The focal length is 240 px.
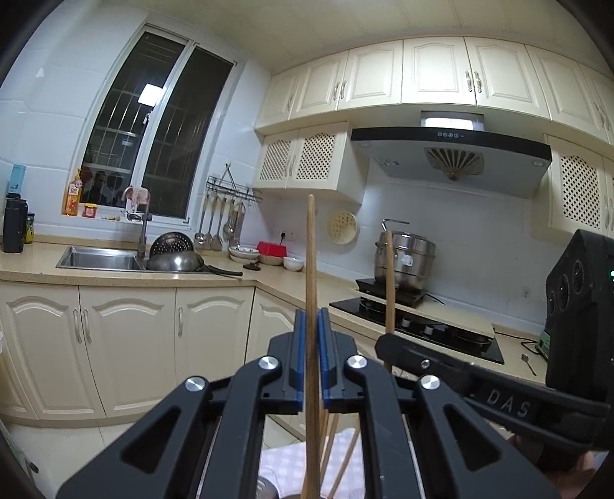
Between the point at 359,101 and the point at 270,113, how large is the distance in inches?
28.96

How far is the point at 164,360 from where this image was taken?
0.85 metres

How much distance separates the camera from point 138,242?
3.664 ft

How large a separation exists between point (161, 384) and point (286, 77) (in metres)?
2.11

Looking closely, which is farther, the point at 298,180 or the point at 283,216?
the point at 283,216

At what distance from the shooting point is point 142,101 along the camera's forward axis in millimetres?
962

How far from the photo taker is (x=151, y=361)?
792mm

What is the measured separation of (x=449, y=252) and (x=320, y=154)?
3.061 ft

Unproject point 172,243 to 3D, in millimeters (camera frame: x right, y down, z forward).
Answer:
(-723, -70, 1099)

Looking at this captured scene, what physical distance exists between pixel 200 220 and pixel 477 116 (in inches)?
67.15

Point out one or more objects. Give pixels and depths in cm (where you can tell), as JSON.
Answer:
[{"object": "sink", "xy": [100, 259]}, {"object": "upright wooden chopstick", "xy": [311, 250]}, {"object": "black stove", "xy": [434, 330], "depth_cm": 83.6}, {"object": "wok", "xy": [175, 263], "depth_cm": 97.8}, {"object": "steel pot", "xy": [407, 263], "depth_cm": 93.6}]

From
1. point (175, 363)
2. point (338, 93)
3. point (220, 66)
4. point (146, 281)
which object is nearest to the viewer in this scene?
point (146, 281)

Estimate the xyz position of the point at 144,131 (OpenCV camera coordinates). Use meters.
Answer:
(-1.034, -0.788, 1.054)

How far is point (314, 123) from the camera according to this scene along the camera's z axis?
1.32 meters

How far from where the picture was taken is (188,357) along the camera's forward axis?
95.1 centimetres

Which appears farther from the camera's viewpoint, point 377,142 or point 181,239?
point 181,239

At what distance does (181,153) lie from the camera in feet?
4.28

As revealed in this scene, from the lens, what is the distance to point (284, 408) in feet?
0.22
